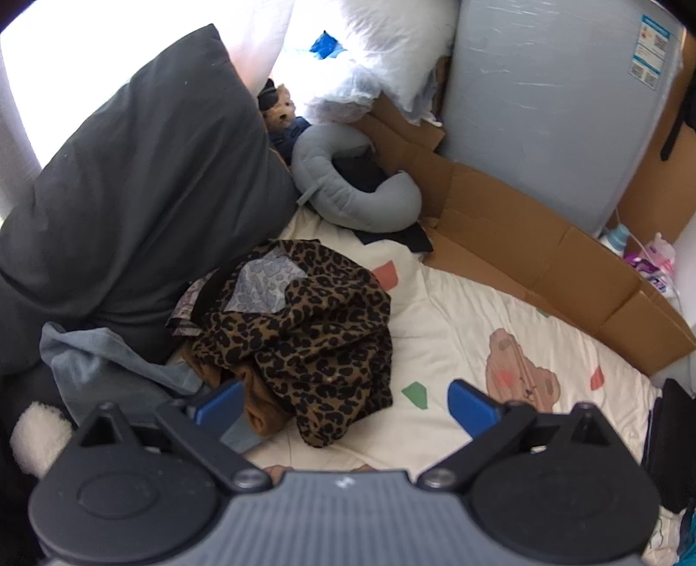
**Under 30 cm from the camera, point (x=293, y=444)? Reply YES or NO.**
NO

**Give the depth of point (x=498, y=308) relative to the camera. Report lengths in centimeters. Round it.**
65 cm or so.

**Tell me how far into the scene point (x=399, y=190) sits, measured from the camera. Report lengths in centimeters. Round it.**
The depth is 66 cm.

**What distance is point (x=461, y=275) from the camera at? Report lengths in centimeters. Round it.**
Estimated at 73 cm.

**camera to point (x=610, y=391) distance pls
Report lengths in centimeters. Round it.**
About 53 cm.

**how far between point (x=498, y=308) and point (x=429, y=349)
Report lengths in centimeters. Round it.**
~20 cm

